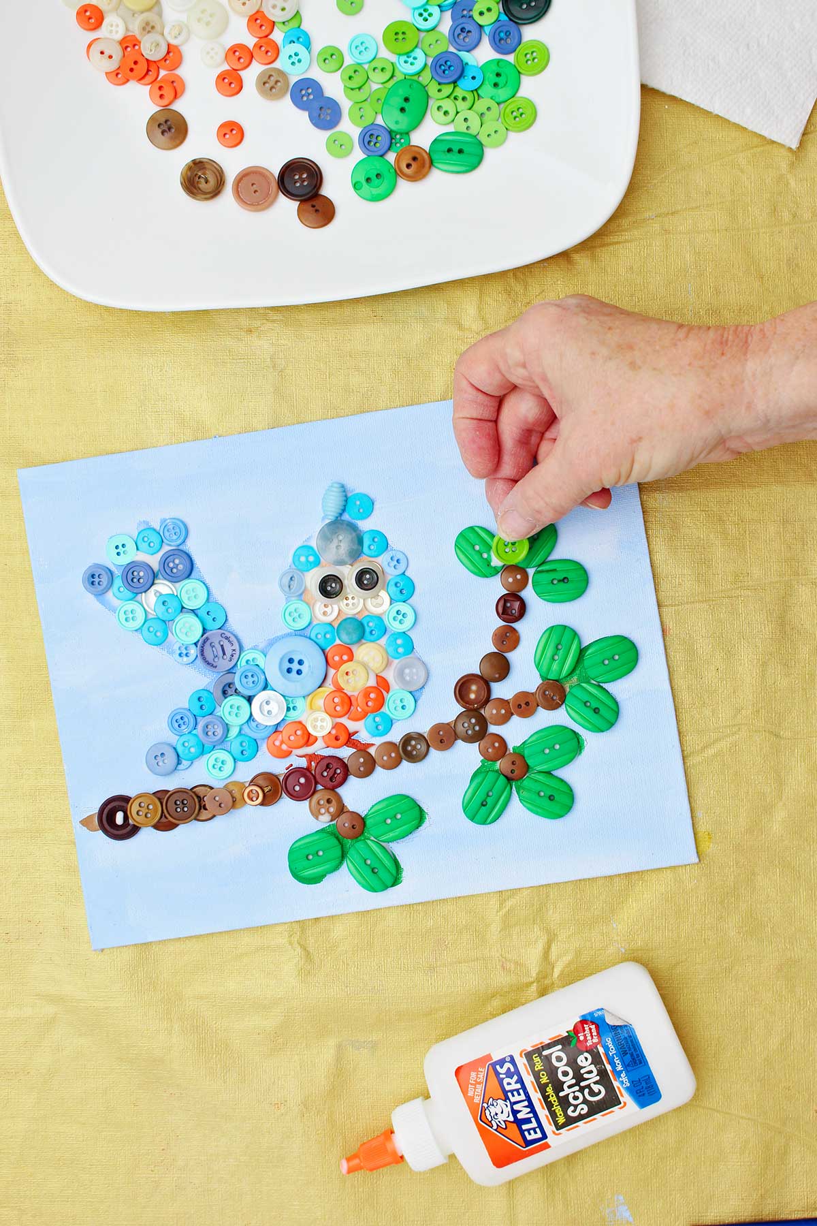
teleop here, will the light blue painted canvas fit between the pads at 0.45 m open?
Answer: yes
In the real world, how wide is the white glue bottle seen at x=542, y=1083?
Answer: approx. 0.059 m
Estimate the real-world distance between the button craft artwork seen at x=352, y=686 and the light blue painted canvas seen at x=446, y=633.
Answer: approx. 0.045 m
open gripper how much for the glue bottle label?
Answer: approx. 0.040 m
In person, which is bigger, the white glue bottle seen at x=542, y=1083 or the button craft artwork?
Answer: the button craft artwork
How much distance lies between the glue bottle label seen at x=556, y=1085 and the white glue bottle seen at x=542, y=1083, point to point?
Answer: approx. 0.006 m
